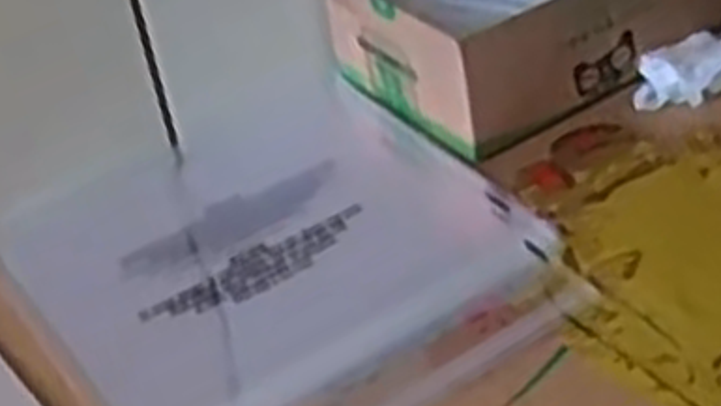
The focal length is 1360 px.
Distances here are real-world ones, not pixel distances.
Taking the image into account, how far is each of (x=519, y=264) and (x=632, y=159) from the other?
3.64 inches

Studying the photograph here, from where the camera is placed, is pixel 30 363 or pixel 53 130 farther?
pixel 53 130

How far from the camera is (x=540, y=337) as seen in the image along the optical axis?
22.69 inches

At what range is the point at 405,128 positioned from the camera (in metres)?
0.729

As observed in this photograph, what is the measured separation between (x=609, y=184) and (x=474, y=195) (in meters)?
0.065

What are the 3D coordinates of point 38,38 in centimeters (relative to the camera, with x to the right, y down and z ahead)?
(-17.4, -9.0, 75.9)

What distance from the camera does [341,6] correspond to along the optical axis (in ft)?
2.391

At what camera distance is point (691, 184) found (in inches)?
24.93

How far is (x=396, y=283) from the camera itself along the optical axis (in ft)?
2.028

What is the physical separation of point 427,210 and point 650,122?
0.127 metres

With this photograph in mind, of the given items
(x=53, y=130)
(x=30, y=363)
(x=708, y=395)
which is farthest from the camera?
(x=53, y=130)

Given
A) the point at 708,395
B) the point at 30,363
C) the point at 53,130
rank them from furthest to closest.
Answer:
the point at 53,130 → the point at 30,363 → the point at 708,395

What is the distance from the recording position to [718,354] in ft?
1.808

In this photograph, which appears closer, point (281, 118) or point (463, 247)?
point (463, 247)

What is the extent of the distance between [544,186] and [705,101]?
10.7cm

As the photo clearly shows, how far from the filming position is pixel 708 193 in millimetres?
626

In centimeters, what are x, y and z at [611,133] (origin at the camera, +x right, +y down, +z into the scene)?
(12.8, -3.5, 68.5)

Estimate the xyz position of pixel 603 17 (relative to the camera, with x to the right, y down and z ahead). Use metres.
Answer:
(0.123, -0.094, 0.681)

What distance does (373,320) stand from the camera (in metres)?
0.601

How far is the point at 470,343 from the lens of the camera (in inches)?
22.92

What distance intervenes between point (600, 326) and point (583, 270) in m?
0.036

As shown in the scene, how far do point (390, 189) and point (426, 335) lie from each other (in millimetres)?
109

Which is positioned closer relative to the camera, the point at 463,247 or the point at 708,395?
the point at 708,395
